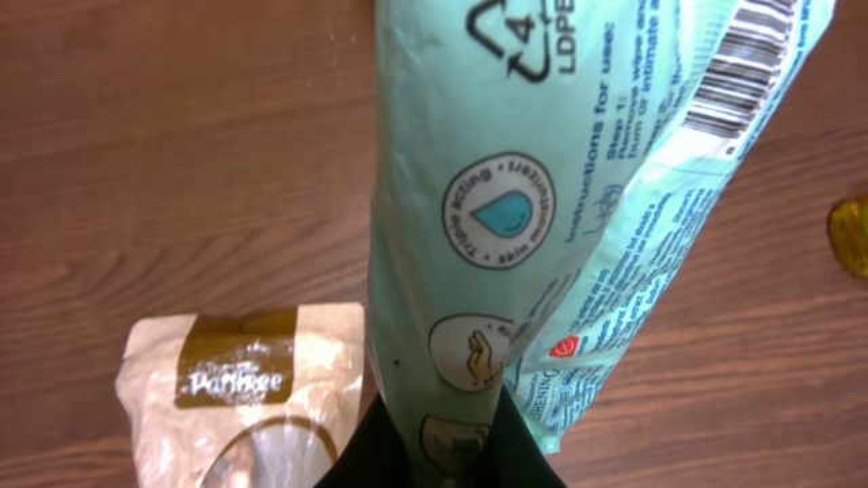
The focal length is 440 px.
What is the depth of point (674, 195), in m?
0.096
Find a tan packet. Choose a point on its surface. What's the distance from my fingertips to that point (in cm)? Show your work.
Where the fingertips would meet: at (430, 400), depth ≈ 9.5 cm
Tan packet: at (239, 387), depth ≈ 26.9 cm
Forward = object depth − fingertip depth = 26.9 − 9.5 = 17.4 cm
Right of the fingertips ≈ -11.9 cm
Down from the fingertips ≈ 5.4 cm
Straight-line distance = √(forward² + right² + down²) = √(17.4² + (-11.9)² + 5.4²) = 21.8 cm
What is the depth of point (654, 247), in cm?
9.8
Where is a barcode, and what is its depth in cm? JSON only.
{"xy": [742, 72], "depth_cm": 9.2}
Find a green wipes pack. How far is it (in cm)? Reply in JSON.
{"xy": [577, 110], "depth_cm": 4.9}
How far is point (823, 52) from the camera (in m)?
0.343
